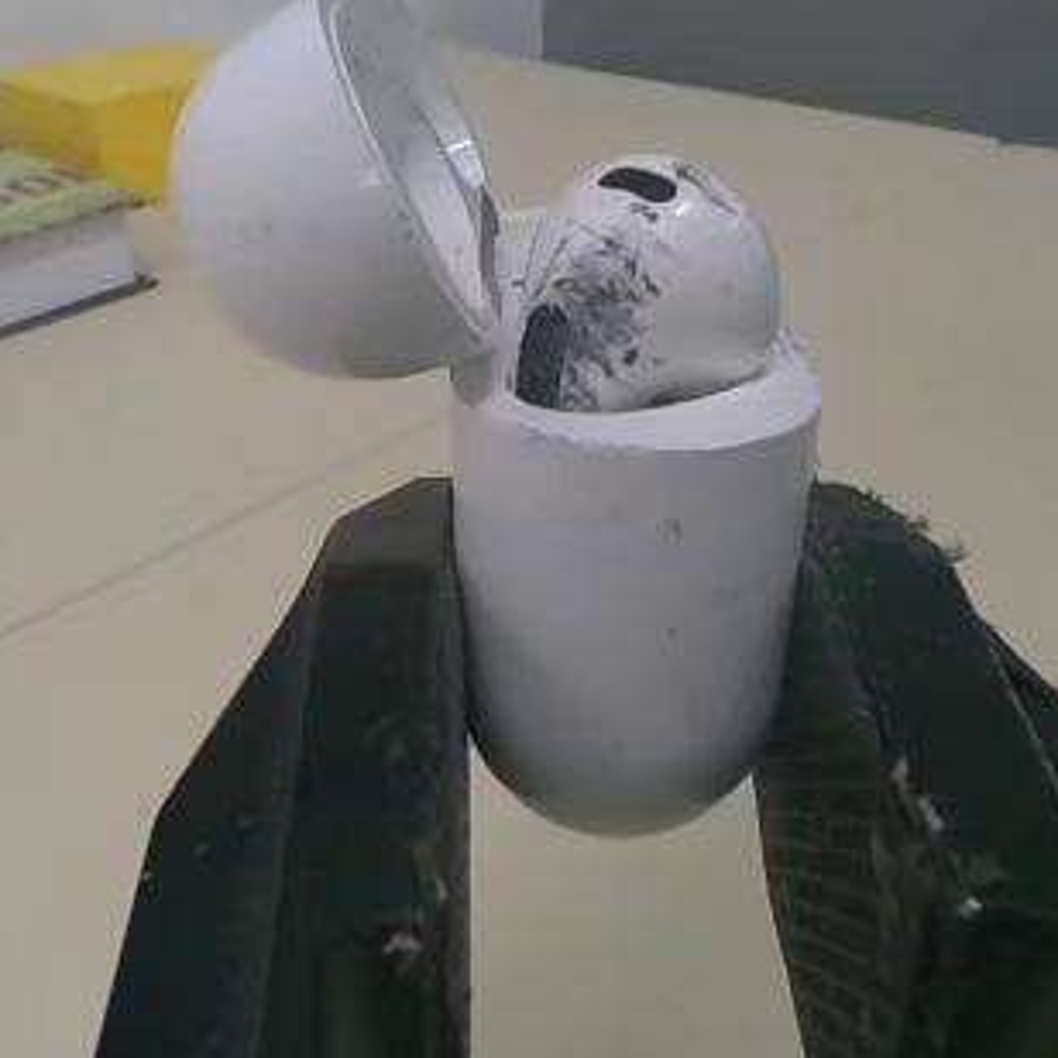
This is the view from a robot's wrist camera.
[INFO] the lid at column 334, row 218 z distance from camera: 6.4 cm.
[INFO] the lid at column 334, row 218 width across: 1.7 cm.
